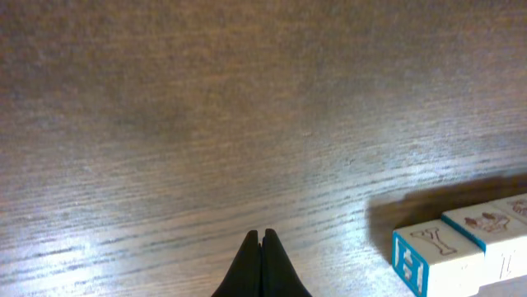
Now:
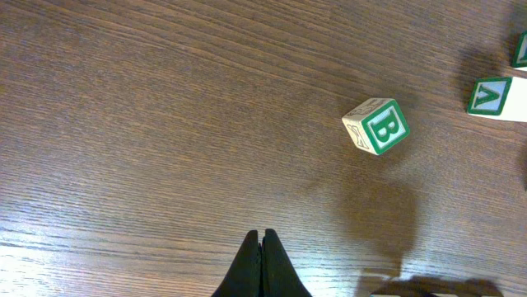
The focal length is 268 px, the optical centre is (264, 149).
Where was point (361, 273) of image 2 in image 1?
[368, 204]
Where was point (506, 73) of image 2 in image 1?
out of view
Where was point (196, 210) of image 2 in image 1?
[47, 187]
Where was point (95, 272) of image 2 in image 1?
out of view
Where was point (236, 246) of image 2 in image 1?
[145, 222]
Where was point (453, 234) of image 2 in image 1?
[514, 98]
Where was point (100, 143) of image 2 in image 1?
out of view
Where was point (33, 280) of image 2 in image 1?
out of view
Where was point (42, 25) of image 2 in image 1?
out of view
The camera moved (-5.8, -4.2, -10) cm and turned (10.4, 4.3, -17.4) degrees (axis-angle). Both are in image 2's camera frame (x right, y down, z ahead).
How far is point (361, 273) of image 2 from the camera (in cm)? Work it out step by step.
Match in image 1: (368, 204)
Lens distortion: small
Without the rotation = (368, 204) rotated by (-10.4, -4.3, 17.4) degrees = (322, 282)
Shift in x = 322 - 361 = -39 px
Pixels from centre = 322 - 264 = 58 px
Depth = (focal length * move right - pixels from centre * move ahead) / shift = (268 * (-5.8) - 58 * (-10)) / (-39) = (-1554.4 - (-580)) / (-39) = -974.4 / (-39) = 25.0 cm
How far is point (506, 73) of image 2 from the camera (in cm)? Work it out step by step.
Match in image 1: out of view, so can't triangulate
Depth ≈ 22.8 cm
